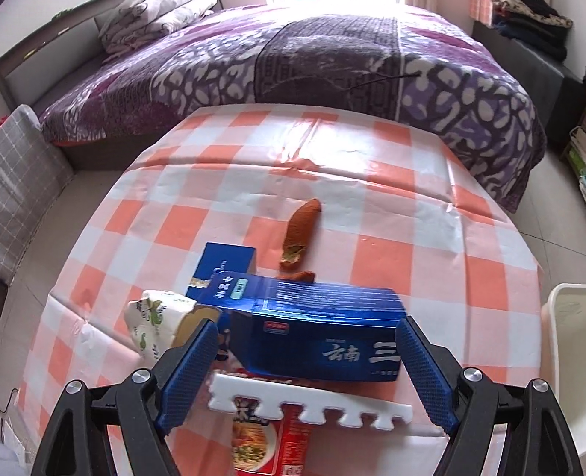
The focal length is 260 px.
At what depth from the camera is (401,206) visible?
26.5cm

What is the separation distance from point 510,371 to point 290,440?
204 millimetres

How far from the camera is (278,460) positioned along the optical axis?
120mm

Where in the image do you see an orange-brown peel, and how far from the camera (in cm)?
[299, 230], 24.3 cm

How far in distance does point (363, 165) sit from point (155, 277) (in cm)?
27.1

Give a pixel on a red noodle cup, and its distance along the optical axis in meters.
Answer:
(270, 444), 0.126 meters

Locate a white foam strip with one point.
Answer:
(313, 406)

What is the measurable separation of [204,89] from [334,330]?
1.719ft

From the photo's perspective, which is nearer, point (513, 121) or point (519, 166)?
point (513, 121)

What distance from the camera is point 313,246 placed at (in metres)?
0.254

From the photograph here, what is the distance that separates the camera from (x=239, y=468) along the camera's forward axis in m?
0.113

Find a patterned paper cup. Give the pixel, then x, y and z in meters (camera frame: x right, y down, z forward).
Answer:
(159,320), at (-0.102, 0.061, 0.174)

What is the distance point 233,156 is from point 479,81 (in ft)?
1.385

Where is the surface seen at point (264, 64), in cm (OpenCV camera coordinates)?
(-5.5, -31.8, 40.5)

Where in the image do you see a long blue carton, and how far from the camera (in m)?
(316, 334), 0.152 m

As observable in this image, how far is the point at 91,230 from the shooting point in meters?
0.313

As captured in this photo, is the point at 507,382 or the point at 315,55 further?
the point at 315,55

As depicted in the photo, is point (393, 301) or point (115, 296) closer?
point (393, 301)

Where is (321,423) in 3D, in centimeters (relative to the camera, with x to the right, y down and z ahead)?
(1.6, 11.5, 13.4)

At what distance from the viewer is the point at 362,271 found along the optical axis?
0.233 meters

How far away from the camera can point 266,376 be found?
0.480 feet

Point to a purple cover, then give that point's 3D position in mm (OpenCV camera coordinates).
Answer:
[313,56], at (30, -316, 378)

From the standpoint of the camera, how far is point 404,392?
0.554ft
